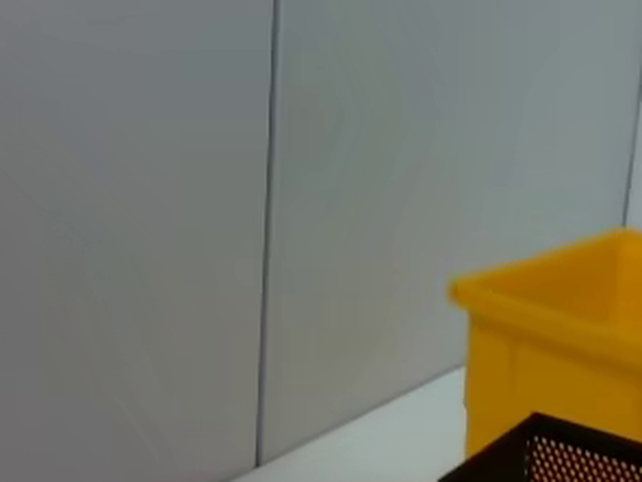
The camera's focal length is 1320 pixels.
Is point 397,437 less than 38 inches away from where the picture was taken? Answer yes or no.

Yes

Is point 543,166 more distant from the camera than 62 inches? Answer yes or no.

No

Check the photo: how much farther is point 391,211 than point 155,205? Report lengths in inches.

5.6

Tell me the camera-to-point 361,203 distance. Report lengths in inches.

27.1

